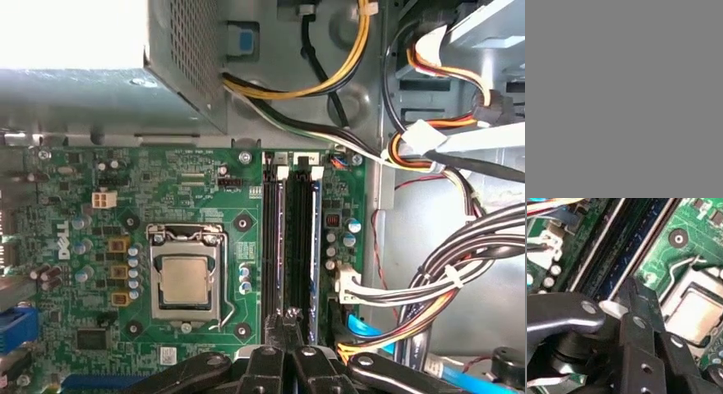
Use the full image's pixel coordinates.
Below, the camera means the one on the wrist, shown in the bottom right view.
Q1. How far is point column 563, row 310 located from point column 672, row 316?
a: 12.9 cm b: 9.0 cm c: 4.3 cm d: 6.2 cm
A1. a

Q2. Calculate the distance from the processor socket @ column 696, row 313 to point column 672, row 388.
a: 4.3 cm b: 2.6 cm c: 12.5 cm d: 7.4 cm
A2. c

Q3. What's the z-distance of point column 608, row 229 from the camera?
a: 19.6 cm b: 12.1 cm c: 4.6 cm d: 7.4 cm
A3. a

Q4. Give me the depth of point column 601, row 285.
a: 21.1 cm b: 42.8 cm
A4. a

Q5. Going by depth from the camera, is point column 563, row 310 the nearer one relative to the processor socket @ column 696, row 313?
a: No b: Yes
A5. b

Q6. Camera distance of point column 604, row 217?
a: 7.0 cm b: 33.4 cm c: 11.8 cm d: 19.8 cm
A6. d

